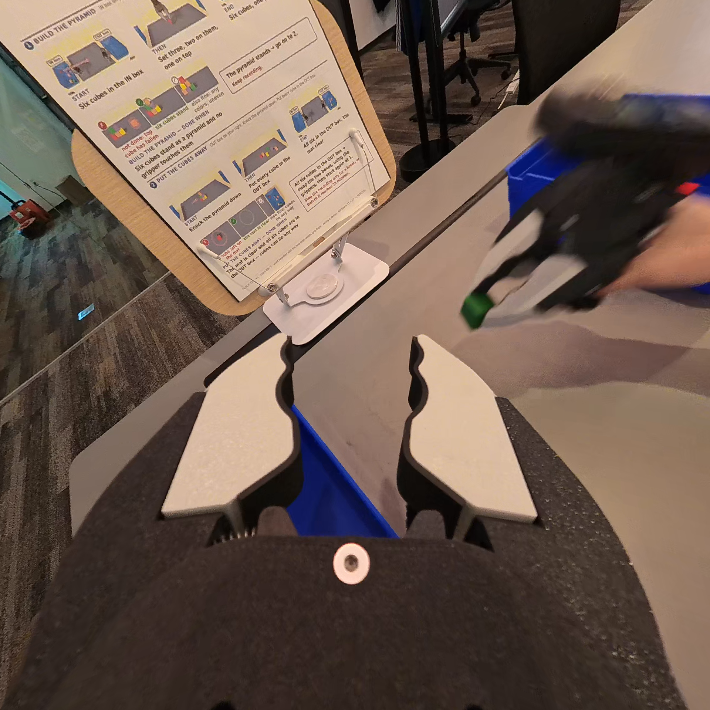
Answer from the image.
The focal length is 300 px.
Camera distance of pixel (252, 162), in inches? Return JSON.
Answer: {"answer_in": 13.9}
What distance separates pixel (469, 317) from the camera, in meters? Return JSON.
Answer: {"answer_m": 0.288}
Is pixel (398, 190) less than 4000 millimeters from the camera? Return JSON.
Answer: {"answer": true}
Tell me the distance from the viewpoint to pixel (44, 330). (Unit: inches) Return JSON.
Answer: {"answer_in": 105.7}
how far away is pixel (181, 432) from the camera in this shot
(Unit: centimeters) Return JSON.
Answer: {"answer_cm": 7.8}
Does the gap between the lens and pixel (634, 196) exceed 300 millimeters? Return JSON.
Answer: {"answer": false}
